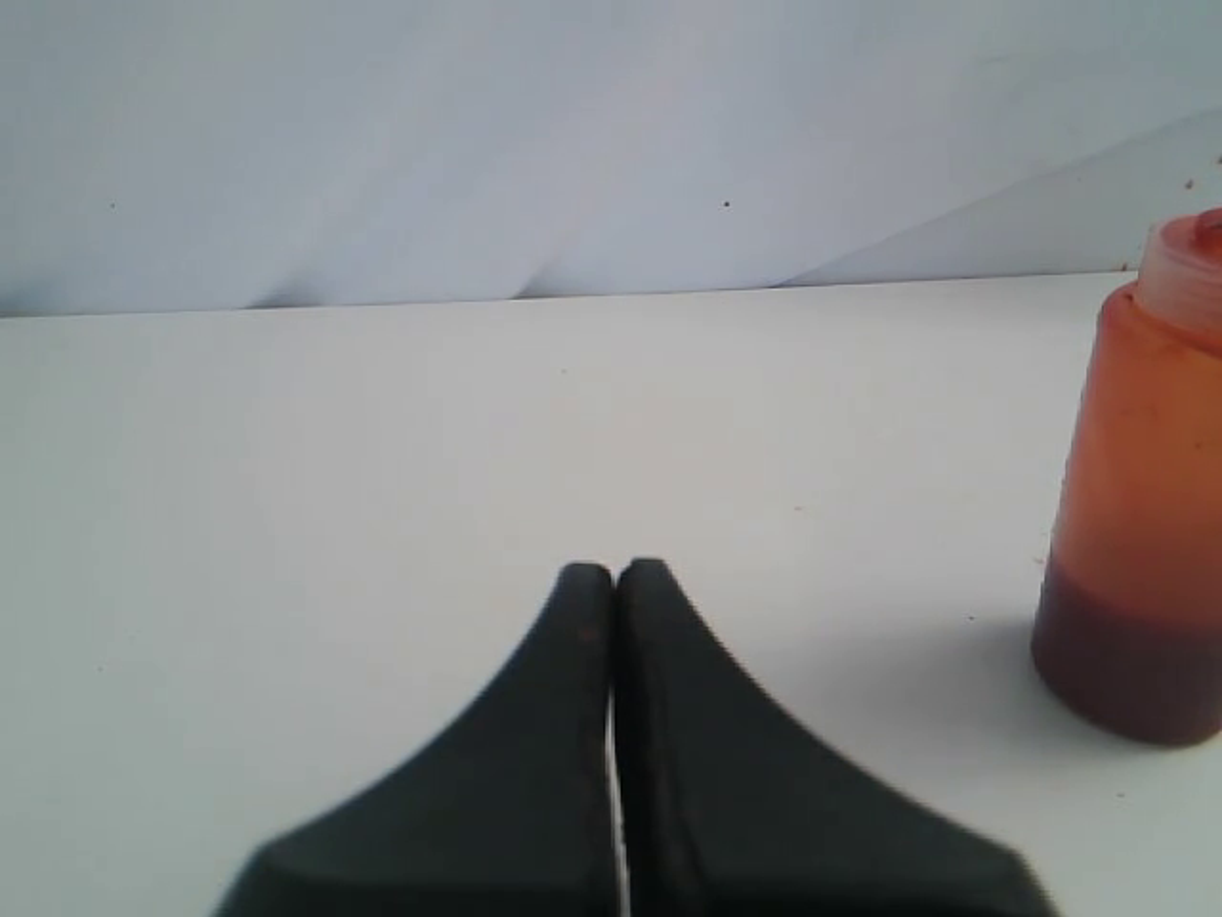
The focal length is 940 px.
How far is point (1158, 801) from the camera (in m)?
0.304
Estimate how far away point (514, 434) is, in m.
0.533
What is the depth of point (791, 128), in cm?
64.8
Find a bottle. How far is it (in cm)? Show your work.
Location: (1140, 554)
Endpoints: (1126, 283), (1126, 736)
Apparent size = 736 − 283 = 453 px
Real size ≈ 15.3 cm
Depth = focal length × real size / apparent size = 940 × 15.3 / 453 = 31.7 cm
